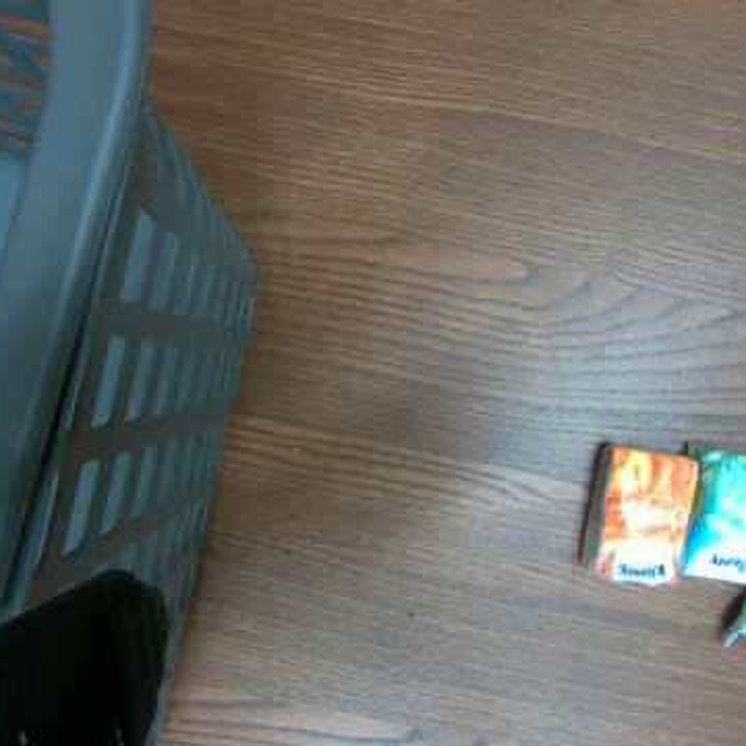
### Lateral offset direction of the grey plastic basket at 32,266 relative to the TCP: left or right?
Left.

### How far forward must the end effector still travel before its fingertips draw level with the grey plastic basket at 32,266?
About 4.1 centimeters.

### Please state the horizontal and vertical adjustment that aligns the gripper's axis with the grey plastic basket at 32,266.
7.6 centimeters to the left; 3.8 centimeters up.

